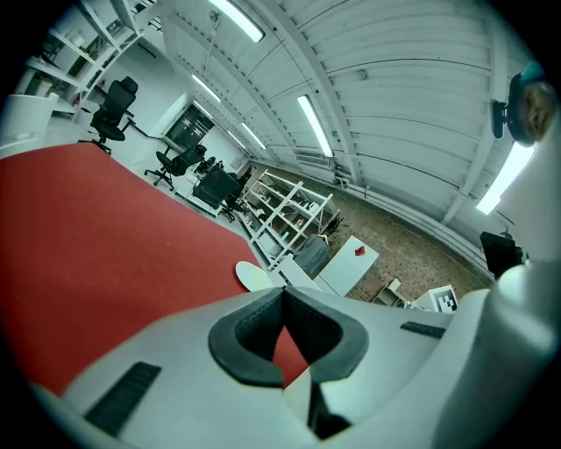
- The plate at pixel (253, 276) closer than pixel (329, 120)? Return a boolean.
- True
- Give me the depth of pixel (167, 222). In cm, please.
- 30.2 centimeters
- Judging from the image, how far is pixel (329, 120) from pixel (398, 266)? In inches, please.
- 110.3 inches
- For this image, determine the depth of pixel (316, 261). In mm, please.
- 2217 millimeters
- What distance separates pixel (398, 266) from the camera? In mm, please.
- 1780 millimeters
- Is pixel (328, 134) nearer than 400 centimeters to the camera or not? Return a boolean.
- True
